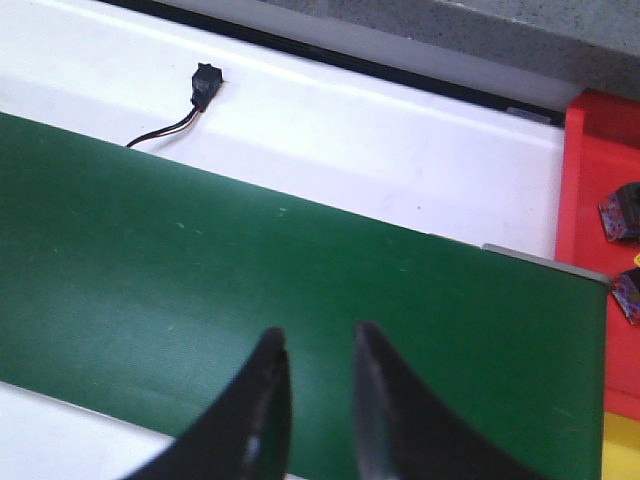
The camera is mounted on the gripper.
the red plastic tray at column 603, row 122 lateral displacement relative to the gripper: Right 0.233 m
forward gripper travel left to the green conveyor belt: 0.160 m
end effector advance needed to reach the red plastic tray: 0.308 m
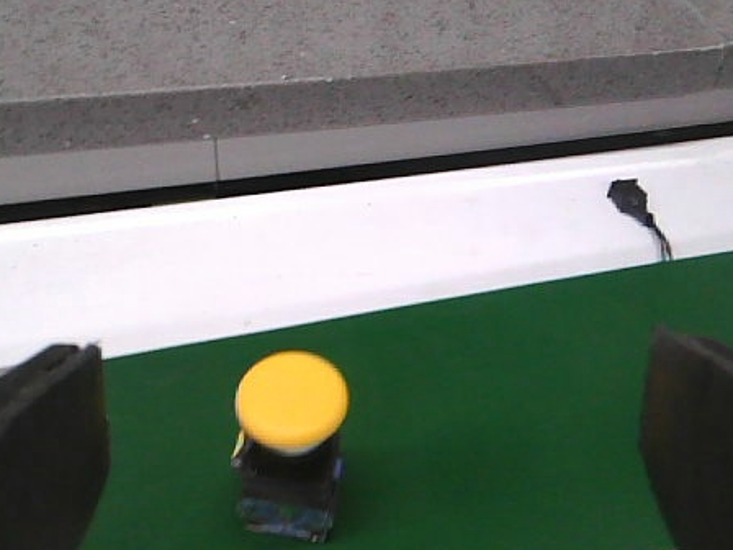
the green conveyor belt lateral displacement relative to the gripper: Right 0.054 m
forward gripper travel left to the green conveyor belt: 0.182 m
end effector advance needed to reach the yellow button: 0.148 m
